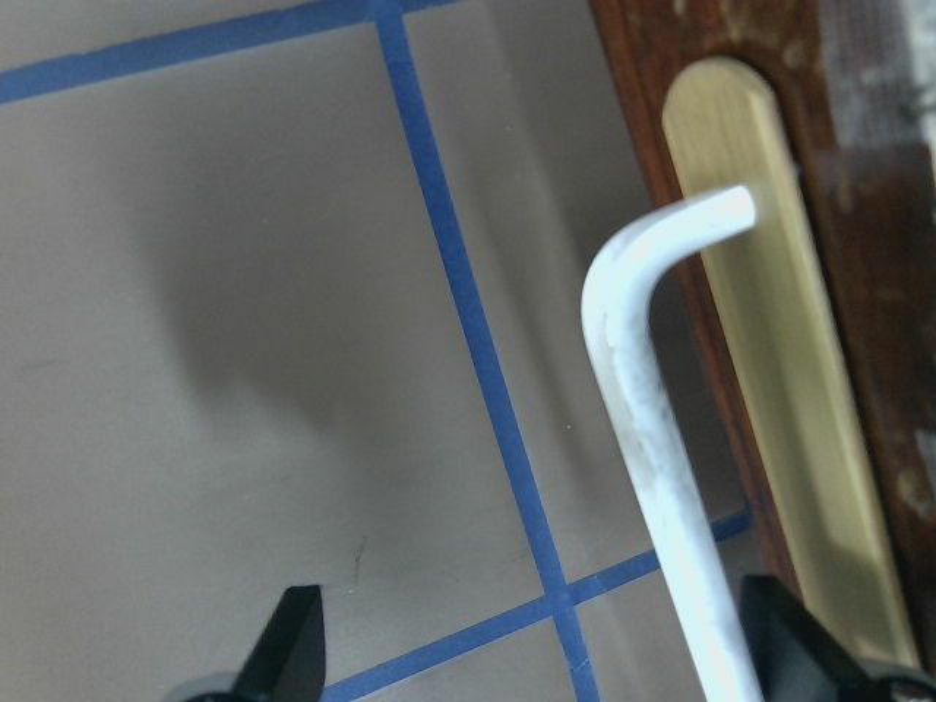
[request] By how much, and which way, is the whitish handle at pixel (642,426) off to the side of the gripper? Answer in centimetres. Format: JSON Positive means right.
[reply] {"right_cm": 1.7}
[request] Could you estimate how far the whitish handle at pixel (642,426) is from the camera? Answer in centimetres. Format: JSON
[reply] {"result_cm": 11.4}
